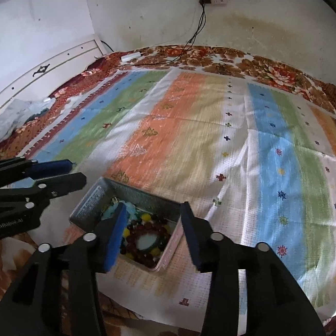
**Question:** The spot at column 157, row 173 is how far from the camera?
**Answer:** approx. 31.3 centimetres

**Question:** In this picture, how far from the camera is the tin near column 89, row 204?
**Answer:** approx. 21.6 centimetres

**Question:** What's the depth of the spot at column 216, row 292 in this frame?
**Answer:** approx. 4.4 centimetres

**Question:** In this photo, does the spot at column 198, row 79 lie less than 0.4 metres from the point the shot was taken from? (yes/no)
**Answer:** no

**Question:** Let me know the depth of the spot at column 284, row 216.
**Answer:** approx. 22.8 centimetres

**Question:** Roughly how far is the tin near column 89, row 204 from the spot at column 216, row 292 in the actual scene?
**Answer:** approx. 22.0 centimetres

